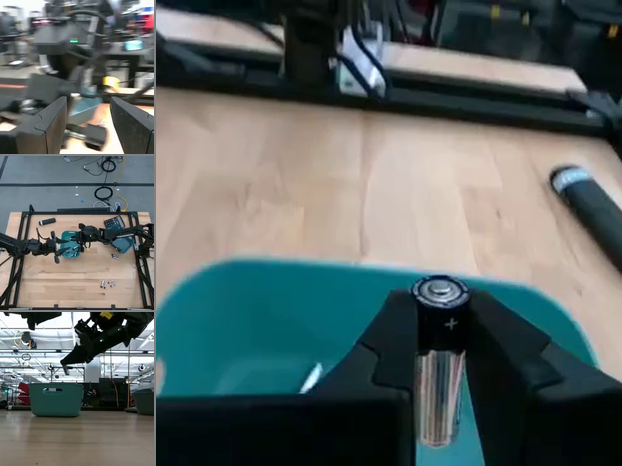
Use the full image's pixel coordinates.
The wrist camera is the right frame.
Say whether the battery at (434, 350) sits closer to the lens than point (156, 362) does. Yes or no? Yes.
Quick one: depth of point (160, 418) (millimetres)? 35 millimeters.
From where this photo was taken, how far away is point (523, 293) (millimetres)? 223 millimeters.
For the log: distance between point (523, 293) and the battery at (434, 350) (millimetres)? 139 millimeters.
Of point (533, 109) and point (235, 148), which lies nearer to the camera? Point (235, 148).
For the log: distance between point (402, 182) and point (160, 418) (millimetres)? 362 millimeters.
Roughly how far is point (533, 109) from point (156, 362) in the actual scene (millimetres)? 463 millimeters.
